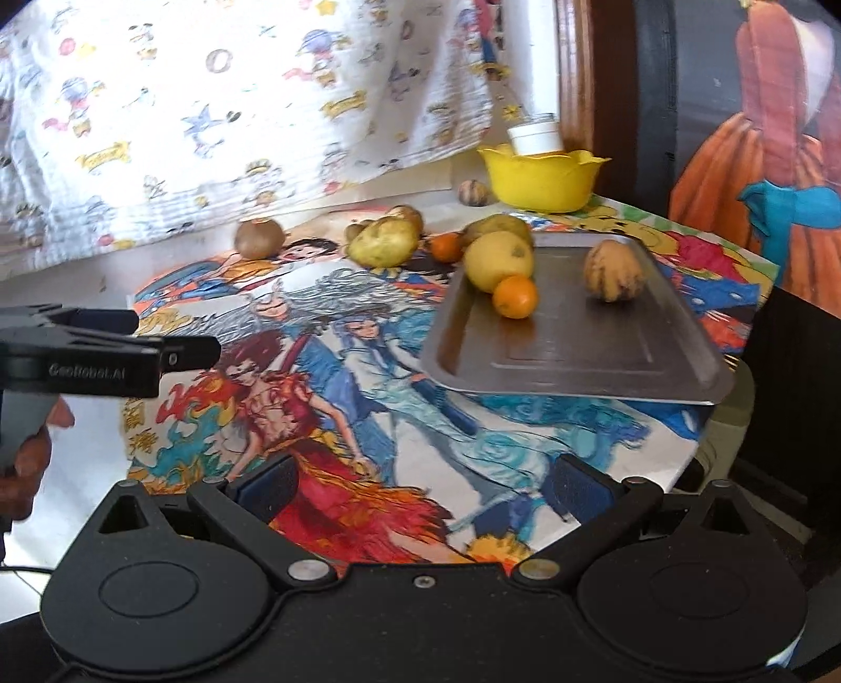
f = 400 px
### Do you know how wide the lemon located at (498, 257) is?
[A] 0.06 m [B] 0.09 m
A

### closer one? the yellow bowl / the lemon located at (498, 257)
[A] the lemon [B] the yellow bowl
A

### please estimate depth for the striped pepino melon located at (614, 276)
[A] 0.28 m [B] 0.47 m [C] 0.79 m [D] 0.17 m
A

### For the log: distance between the lemon located at (498, 257) and the yellow bowl located at (556, 181)?
[A] 0.52 m [B] 0.32 m
B

